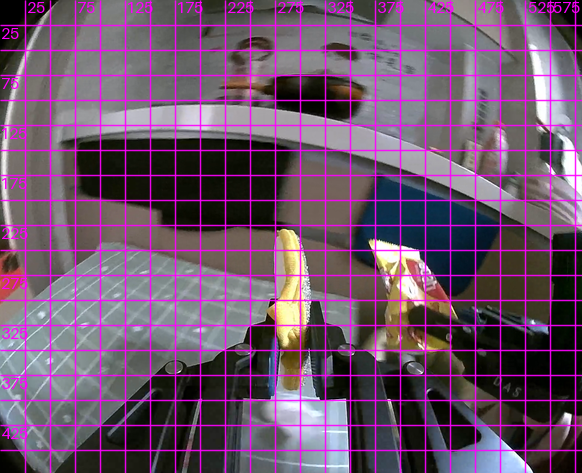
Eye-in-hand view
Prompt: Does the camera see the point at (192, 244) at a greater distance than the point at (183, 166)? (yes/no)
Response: yes

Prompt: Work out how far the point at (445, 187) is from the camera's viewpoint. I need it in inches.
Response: approximately 15.3 inches

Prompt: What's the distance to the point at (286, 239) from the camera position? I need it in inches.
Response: approximately 4.8 inches

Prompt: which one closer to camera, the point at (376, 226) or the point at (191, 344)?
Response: the point at (191, 344)

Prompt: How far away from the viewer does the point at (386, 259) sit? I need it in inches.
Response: approximately 7.0 inches

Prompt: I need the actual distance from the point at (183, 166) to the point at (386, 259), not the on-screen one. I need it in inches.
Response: approximately 16.5 inches

